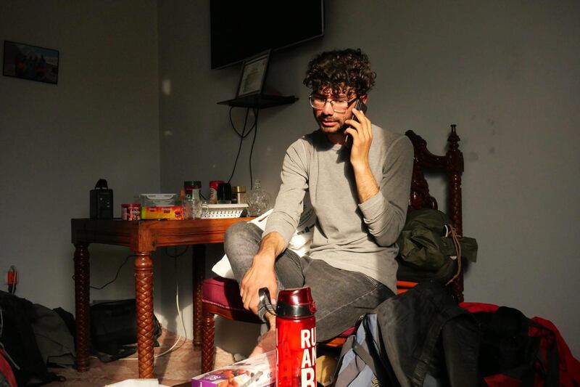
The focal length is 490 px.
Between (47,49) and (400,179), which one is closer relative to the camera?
(400,179)

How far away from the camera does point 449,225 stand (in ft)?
5.13

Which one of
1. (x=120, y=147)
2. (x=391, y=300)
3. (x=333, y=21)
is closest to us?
(x=391, y=300)

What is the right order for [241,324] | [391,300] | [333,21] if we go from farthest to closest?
[241,324]
[333,21]
[391,300]

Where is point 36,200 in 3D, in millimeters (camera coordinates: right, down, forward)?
(-1409, 36, 2717)

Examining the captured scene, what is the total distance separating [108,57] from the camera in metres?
3.02

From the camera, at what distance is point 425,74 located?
177cm

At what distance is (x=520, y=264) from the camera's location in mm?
1541

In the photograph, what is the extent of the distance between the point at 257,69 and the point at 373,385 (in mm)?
1612

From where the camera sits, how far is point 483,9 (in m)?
1.60

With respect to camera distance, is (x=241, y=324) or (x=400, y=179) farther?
(x=241, y=324)

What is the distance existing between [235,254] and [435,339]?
632mm

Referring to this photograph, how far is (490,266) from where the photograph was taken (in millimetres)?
1611

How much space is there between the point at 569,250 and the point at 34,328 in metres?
2.25

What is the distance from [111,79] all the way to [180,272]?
4.17 feet

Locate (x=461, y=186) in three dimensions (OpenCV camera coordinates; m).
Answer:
(0.59, -0.02, 1.67)

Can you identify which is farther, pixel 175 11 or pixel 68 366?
pixel 175 11

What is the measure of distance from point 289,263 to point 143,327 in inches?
25.8

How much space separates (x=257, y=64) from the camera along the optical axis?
7.55 ft

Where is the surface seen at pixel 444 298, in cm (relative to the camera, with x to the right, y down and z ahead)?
(36, 25, 114)

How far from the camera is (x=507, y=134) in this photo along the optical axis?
1.55 m

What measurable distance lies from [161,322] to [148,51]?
177 centimetres

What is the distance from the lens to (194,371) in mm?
2262
